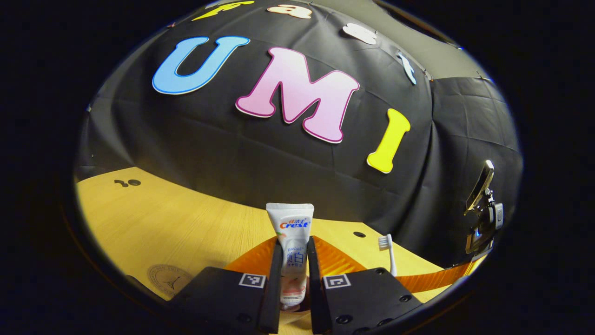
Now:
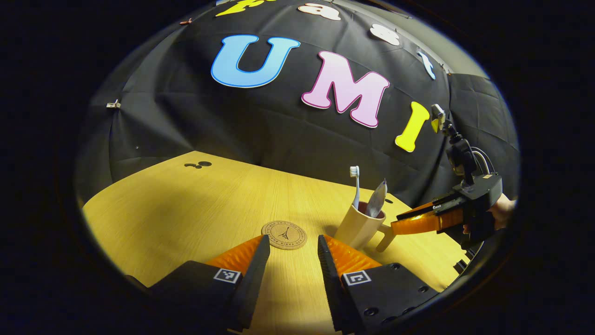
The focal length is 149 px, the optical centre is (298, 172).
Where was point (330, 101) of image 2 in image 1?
[275, 107]
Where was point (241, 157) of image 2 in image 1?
[173, 179]
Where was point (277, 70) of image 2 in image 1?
[213, 71]
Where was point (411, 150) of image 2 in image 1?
[387, 170]
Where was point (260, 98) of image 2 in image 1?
[191, 107]
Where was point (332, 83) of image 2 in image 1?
[279, 83]
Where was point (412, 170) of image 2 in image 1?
[389, 195]
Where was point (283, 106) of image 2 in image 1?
[215, 116]
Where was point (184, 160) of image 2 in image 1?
[116, 176]
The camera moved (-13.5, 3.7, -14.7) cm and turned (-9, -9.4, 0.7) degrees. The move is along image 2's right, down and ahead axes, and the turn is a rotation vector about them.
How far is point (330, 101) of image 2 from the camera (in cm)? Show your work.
In image 1: (275, 107)
Lens distortion: too large to triangulate
Estimated depth: about 52.0 cm
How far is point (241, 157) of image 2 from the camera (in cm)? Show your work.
In image 1: (173, 179)
Lens distortion: too large to triangulate
Estimated depth: about 61.4 cm
